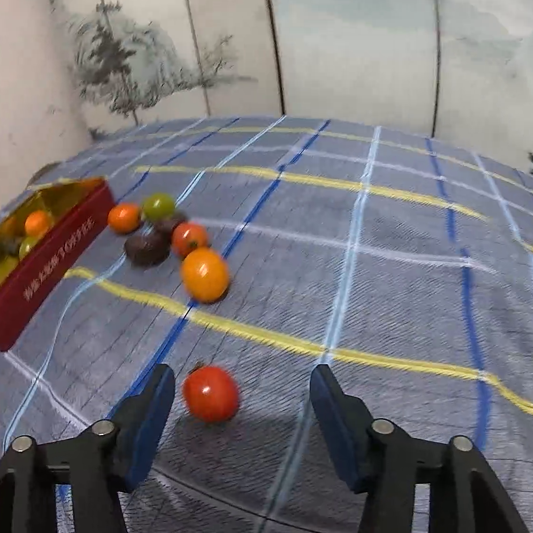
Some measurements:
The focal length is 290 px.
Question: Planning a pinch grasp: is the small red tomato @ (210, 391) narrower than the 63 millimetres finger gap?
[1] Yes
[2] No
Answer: [1]

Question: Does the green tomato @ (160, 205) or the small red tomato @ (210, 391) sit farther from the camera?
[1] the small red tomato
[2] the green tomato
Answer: [2]

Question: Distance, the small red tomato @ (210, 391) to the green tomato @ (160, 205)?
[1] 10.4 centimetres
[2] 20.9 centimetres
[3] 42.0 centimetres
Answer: [2]

